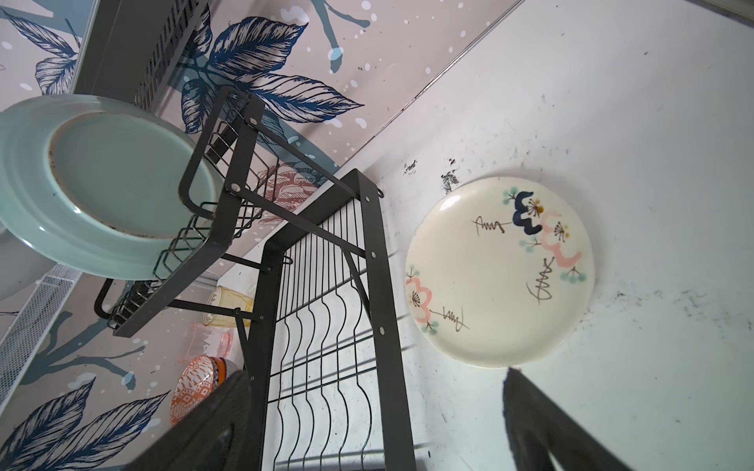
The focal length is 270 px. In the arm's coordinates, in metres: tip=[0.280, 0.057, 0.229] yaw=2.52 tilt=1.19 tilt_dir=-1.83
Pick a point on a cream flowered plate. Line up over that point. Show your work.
Cream flowered plate: at (501, 262)
Spot straight below the gripper: (539, 400)
Offset right in the image ≈ 0.004 m
Offset up in the image ≈ 0.122 m
Image right, in the arm's axes = (cos(yaw), sin(yaw)) = (cos(2.52), sin(2.52)) = (-0.813, 0.582)
Image up, in the arm's axes = (-sin(yaw), cos(yaw)) = (-0.582, -0.813)
Move = offset right × image right + offset up × image up = 0.004 × (-0.813, 0.582) + 0.122 × (-0.582, -0.813) = (-0.074, -0.097) m
New position = tip + move = (0.280, 0.057) + (-0.074, -0.097) = (0.206, -0.040) m
Length of the move = √((-0.074)² + (-0.097)²) = 0.122 m
Already lined up (within 0.02 m)? 0.122 ≥ 0.02, so no
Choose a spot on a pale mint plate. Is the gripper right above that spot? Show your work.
Pale mint plate: at (92, 159)
Spot straight below the gripper: (539, 400)
Offset right in the image ≈ -0.231 m
Offset up in the image ≈ 0.177 m
Image right, in the arm's axes = (cos(yaw), sin(yaw)) = (cos(2.52), sin(2.52)) = (-0.813, 0.582)
Image up, in the arm's axes = (-sin(yaw), cos(yaw)) = (-0.582, -0.813)
Move = offset right × image right + offset up × image up = -0.231 × (-0.813, 0.582) + 0.177 × (-0.582, -0.813) = (0.085, -0.278) m
New position = tip + move = (0.280, 0.057) + (0.085, -0.278) = (0.365, -0.221) m
Length of the move = √(0.085² + (-0.278)²) = 0.291 m
Lined up (within 0.02 m)? 0.291 ≥ 0.02, so no
